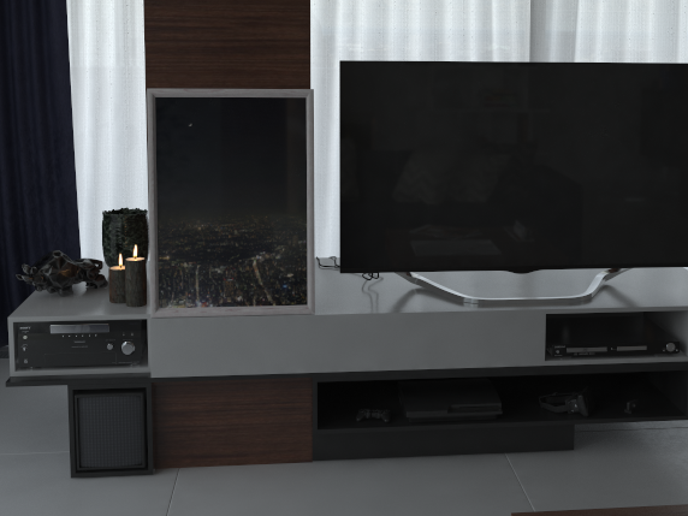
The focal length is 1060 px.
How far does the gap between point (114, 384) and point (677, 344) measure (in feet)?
5.90

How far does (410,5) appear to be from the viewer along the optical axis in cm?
471

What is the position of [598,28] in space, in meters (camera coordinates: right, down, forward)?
(1.17, -1.06, 4.78)

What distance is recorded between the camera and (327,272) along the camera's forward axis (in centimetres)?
396

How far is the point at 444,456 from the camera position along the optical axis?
354 centimetres

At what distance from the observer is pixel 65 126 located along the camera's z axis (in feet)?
15.3

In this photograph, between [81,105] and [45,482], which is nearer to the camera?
[45,482]

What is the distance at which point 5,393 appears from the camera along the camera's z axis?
167 inches

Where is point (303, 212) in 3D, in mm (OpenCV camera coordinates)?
(-124, -144, 3325)

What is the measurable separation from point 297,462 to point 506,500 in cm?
71

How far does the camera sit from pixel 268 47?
3241 millimetres

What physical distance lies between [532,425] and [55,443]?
1.60 metres

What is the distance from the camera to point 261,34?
127 inches

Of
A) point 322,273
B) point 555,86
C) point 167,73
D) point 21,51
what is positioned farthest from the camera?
point 21,51

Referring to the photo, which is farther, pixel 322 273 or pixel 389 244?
pixel 322 273

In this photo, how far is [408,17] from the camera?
471 centimetres

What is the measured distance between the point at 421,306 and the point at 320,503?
2.27ft

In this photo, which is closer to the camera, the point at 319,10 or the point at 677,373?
the point at 677,373

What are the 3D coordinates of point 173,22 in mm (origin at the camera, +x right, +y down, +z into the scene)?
(-512, -712, 3214)

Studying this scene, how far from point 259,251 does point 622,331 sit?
1.26 meters

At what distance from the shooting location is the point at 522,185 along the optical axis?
11.5 ft

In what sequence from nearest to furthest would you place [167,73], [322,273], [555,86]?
[167,73] → [555,86] → [322,273]

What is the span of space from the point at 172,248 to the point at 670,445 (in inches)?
70.2
